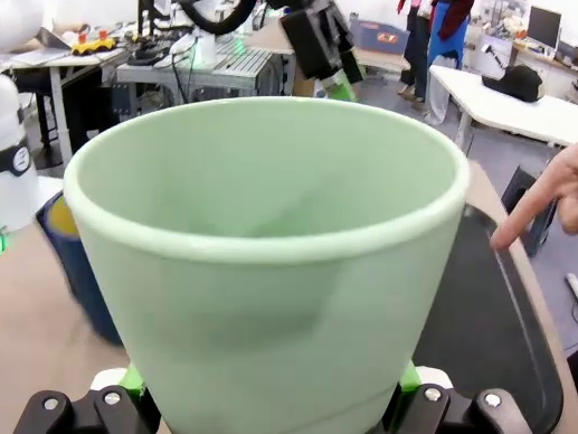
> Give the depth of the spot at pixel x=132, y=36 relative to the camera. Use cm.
177.6 centimetres, roughly.
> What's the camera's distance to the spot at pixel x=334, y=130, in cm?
Roughly 11.7 centimetres.
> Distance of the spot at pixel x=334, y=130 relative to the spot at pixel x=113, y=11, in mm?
It comes to 4003 millimetres.
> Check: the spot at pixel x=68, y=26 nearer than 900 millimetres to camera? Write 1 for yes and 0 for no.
0
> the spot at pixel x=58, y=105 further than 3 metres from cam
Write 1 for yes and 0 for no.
0
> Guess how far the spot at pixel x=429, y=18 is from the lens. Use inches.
Maybe 131.5 inches.
